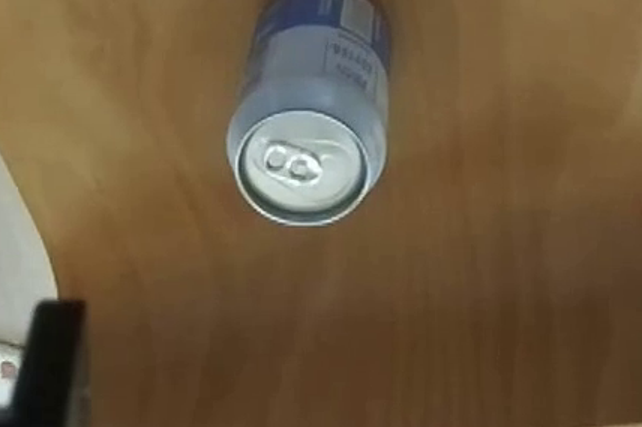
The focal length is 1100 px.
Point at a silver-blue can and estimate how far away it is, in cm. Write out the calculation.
Location: (314, 105)
Edge pixels: (238, 101), (387, 105)
Span in pixels = sqrt((387 - 238)**2 + (105 - 101)**2) = 149 px
True span ~ 6.5 cm
Distance from the camera = focal length * true span / span in pixels = 1100 * 6.5 / 149 = 48.0 cm
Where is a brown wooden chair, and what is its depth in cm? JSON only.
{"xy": [480, 336], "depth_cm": 59.9}
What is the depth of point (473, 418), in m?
0.576
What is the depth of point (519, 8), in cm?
53.3
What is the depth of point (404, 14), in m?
0.543
